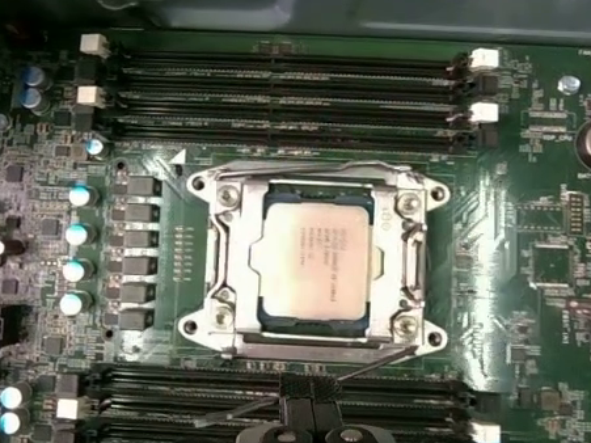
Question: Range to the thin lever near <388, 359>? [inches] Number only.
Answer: 7.9

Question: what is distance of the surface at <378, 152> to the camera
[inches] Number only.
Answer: 8.1

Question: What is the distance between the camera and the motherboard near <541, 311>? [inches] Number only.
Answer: 8.1

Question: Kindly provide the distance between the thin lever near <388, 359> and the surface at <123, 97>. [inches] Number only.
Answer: 5.7

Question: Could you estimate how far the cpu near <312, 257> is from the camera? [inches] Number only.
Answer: 7.7

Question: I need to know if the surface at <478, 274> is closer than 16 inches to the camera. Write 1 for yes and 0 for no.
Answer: 1

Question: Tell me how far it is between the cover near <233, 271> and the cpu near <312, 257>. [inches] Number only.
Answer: 1.2

